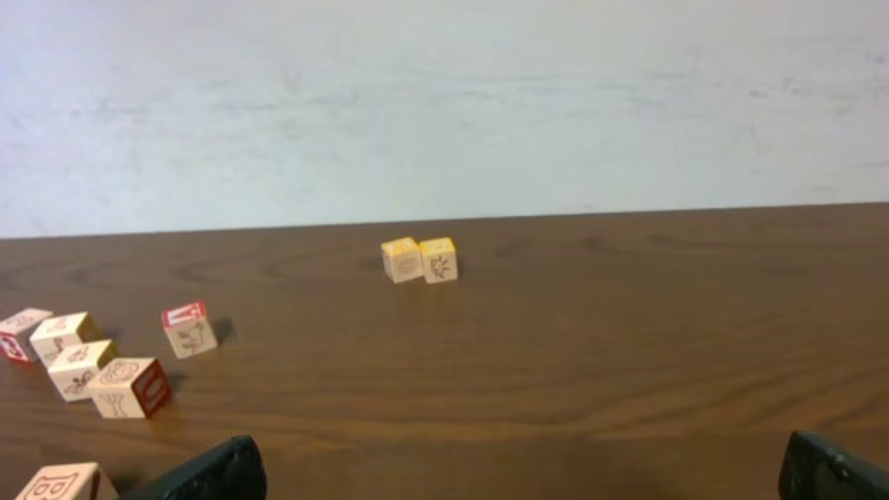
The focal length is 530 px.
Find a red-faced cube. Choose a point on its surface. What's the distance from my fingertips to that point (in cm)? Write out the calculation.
Where the fingertips would meet: at (510, 480), depth: about 9.5 cm
Red-faced cube: at (131, 389), depth: about 33.7 cm
Ahead = object depth - fingertip depth = 33.7 - 9.5 = 24.2 cm
Right of the fingertips: about -24.7 cm
Down from the fingertips: about 3.1 cm
Straight-line distance = sqrt(ahead^2 + right^2 + down^2) = sqrt(24.2^2 + (-24.7)^2 + 3.1^2) = 34.7 cm
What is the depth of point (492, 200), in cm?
61.1
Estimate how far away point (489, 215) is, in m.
0.620
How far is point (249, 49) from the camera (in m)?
0.530
